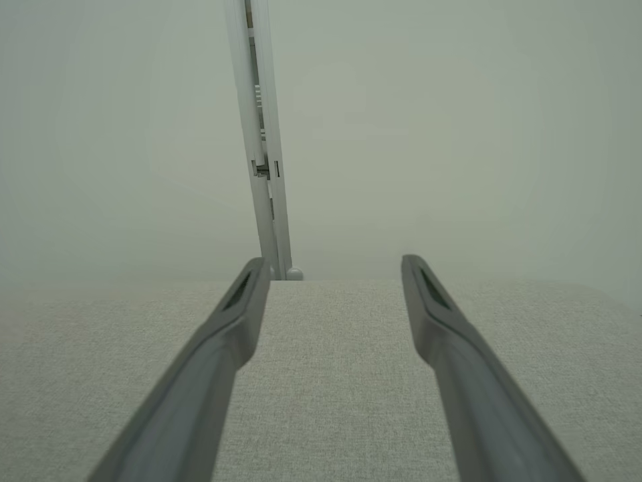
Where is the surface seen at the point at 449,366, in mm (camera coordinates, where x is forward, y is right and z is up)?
(73, 29, -28)

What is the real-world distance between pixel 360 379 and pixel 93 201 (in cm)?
81.3

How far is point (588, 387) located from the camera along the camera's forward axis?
0.294 m

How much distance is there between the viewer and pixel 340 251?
0.805 m

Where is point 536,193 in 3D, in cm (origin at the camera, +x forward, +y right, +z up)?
(72.0, 47.7, 10.4)

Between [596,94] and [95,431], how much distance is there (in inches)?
37.07

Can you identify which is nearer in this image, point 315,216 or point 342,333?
point 342,333

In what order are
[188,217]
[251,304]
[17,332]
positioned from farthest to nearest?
[188,217]
[17,332]
[251,304]

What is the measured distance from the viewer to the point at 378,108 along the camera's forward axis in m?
0.673

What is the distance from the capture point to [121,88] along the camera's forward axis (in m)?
0.699

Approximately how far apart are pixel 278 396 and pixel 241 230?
56.6 cm

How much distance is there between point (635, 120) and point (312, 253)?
0.743 meters

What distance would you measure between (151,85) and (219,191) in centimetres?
26.0

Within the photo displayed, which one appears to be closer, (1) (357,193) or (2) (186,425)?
(2) (186,425)

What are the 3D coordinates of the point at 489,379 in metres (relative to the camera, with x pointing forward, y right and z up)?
(0.067, 0.035, -0.028)

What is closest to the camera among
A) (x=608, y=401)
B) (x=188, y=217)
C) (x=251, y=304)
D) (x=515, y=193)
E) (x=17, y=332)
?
(x=251, y=304)

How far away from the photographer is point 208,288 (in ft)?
1.650

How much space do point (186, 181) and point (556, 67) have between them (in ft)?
2.667

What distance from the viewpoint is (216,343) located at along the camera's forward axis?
79 mm

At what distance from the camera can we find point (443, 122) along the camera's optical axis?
675 millimetres

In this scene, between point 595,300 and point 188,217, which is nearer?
point 595,300

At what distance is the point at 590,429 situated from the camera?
255 mm

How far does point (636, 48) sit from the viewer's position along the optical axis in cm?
60.0
